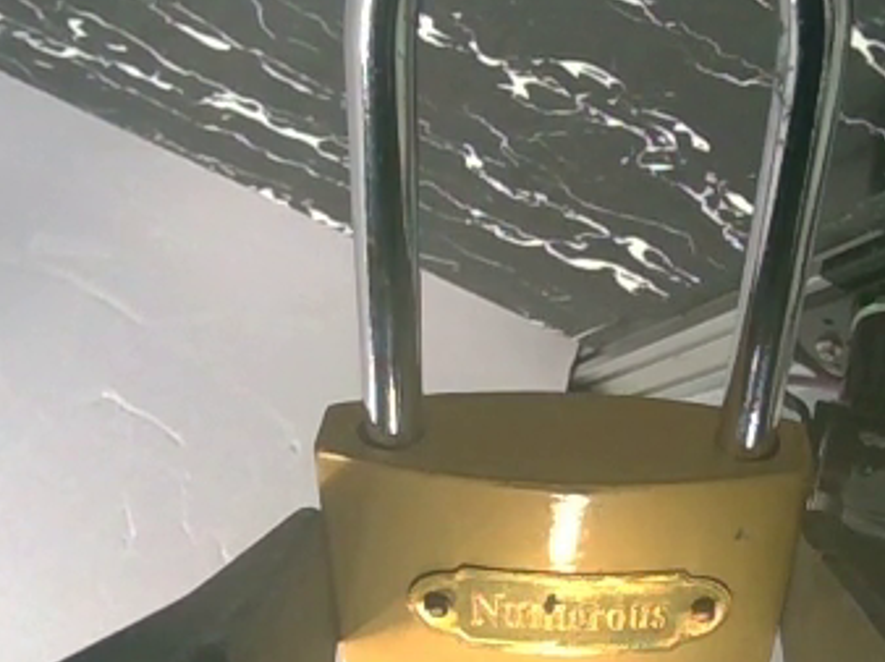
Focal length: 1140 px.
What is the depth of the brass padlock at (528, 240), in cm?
12.2
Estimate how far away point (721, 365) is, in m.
0.714
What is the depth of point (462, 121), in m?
0.545
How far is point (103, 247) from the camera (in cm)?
70.8
